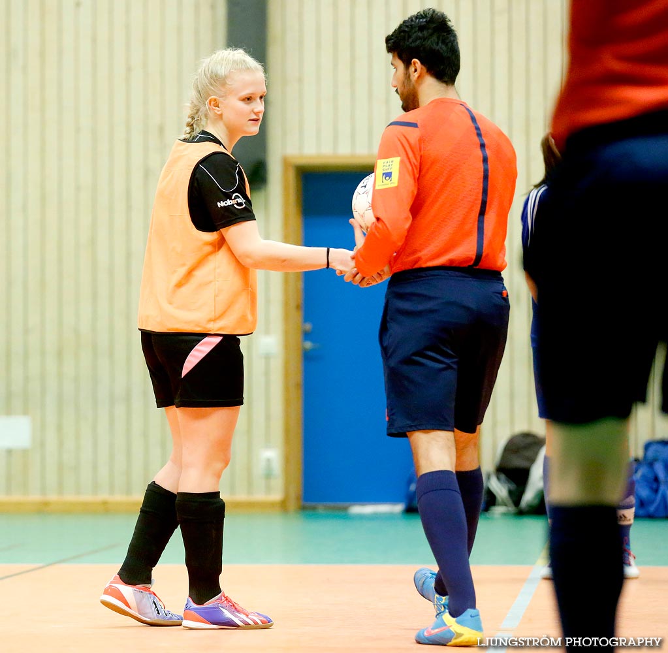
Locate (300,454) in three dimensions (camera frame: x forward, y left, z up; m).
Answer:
(14.07, 0.25, -0.96)

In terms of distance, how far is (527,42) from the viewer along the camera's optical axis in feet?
45.5

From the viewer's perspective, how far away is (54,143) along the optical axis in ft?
46.6

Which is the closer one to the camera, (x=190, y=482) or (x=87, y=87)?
(x=190, y=482)

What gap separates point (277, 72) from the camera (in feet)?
45.8

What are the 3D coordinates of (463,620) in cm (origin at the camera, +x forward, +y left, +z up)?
(460, -32, -72)

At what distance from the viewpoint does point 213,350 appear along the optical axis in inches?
212

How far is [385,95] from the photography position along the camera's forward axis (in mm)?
13953

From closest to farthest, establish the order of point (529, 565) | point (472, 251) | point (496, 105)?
1. point (472, 251)
2. point (529, 565)
3. point (496, 105)

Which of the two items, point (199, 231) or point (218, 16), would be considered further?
point (218, 16)

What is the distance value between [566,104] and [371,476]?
11.8 metres

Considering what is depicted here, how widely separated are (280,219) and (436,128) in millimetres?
8772

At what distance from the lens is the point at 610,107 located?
229 centimetres

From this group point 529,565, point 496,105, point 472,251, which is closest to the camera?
point 472,251

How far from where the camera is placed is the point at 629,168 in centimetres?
220

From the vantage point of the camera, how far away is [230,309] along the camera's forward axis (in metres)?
5.46

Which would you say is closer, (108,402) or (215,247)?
(215,247)

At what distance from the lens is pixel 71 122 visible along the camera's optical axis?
46.5ft

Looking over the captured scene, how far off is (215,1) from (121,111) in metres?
1.08

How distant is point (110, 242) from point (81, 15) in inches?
68.0

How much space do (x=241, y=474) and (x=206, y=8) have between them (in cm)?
348

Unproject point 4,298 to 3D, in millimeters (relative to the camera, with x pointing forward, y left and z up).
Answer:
(14227, 2499, 216)

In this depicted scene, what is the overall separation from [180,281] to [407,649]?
1.37m
